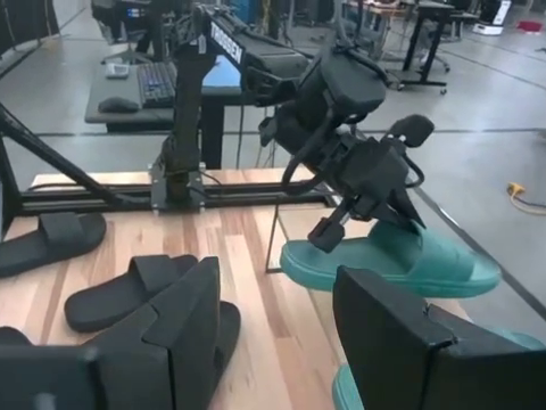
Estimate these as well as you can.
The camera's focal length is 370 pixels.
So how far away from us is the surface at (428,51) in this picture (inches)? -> 200.4 in.
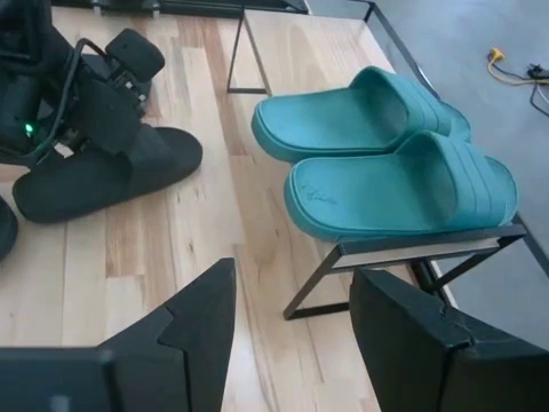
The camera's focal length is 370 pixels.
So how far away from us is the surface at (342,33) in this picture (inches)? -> 21.9 in.
